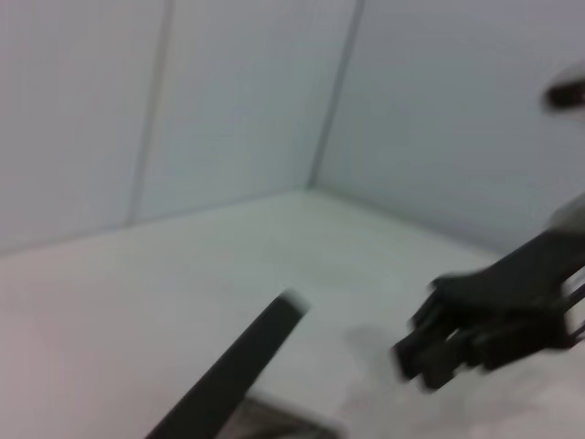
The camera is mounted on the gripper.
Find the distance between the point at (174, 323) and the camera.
Estimated at 39.3cm.

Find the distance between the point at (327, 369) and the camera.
Estimated at 38.6cm.

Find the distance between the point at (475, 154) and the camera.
Estimated at 80.0cm.

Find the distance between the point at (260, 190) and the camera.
Estimated at 75.7cm.

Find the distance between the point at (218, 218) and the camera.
Estimated at 63.2cm.

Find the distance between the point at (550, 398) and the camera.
Estimated at 42.7cm.

